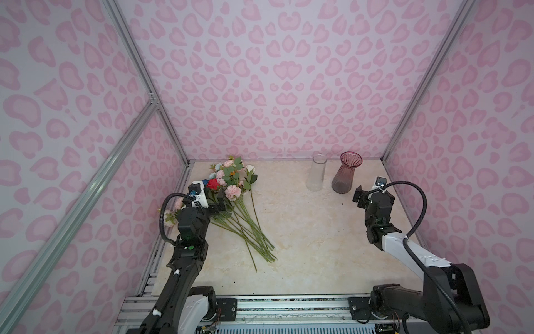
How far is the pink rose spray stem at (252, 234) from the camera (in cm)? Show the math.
Edges: (230, 207), (275, 260)
Actual size ≈ 32.6 cm
Size in the image = √((275 − 230)² + (260 − 207)²) = 70 px
Focal length ≈ 210 px
Distance = focal length × actual size ÷ size in the image = 210 × 32.6 ÷ 70 = 97.8 cm
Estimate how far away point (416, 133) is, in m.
1.000
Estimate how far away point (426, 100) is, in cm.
93.3
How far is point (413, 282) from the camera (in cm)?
81.2
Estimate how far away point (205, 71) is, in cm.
89.0
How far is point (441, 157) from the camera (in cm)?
86.5
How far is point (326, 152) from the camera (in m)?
1.240
